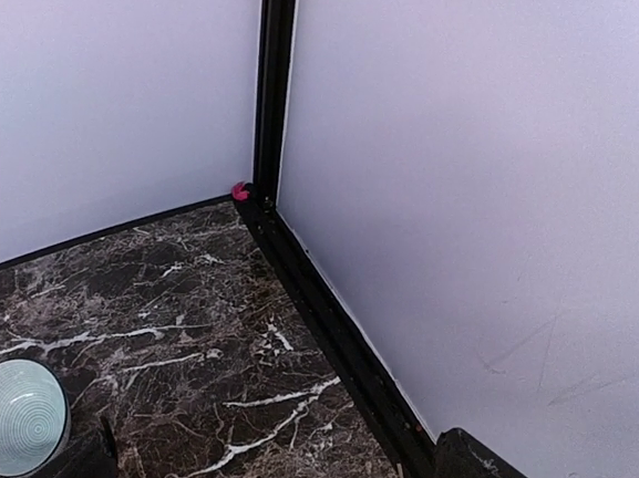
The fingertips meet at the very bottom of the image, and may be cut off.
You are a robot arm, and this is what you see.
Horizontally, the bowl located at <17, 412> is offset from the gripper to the left.
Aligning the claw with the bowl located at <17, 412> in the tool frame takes 247 mm left and 164 mm down.
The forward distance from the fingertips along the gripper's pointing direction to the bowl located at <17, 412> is 135 mm.
